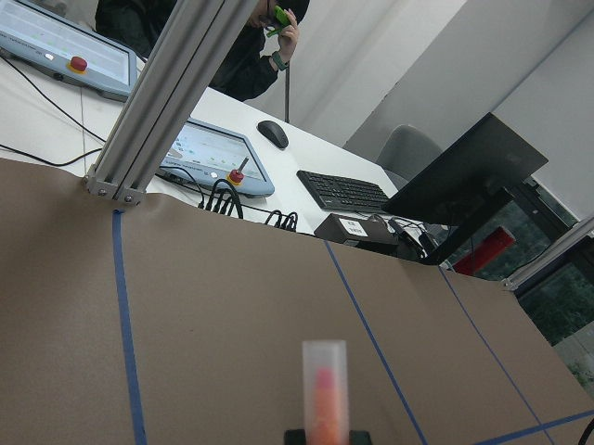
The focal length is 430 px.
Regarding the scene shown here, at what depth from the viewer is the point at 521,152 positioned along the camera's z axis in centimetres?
109.3

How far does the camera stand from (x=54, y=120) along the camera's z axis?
754 mm

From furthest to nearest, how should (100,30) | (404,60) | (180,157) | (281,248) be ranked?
(404,60), (100,30), (180,157), (281,248)

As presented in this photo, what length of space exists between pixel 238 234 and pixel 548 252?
38.74 inches

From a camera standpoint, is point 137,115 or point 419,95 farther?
point 419,95

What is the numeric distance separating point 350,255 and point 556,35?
2.256 m

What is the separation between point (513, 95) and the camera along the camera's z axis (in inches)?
99.71

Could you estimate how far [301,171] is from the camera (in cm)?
121.0

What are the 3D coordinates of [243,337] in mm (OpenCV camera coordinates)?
(-65, 138, 523)

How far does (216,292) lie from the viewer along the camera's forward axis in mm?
547

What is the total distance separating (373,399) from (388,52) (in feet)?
6.866

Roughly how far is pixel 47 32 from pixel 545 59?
2.530 metres

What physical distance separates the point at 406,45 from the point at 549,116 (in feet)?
2.984

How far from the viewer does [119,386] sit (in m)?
0.390

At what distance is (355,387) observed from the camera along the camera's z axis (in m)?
0.583

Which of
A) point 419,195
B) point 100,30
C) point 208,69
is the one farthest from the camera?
point 100,30

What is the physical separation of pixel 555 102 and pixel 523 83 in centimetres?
22.8

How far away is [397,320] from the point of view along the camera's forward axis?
0.779 m

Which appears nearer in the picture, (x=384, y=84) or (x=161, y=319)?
(x=161, y=319)

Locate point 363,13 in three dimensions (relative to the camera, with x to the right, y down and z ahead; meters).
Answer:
(0.371, -1.184, 2.412)

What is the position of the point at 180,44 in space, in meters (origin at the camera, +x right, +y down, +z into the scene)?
(-0.117, -0.182, 0.433)

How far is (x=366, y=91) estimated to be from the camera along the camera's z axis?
237.3cm

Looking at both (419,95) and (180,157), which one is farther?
(419,95)
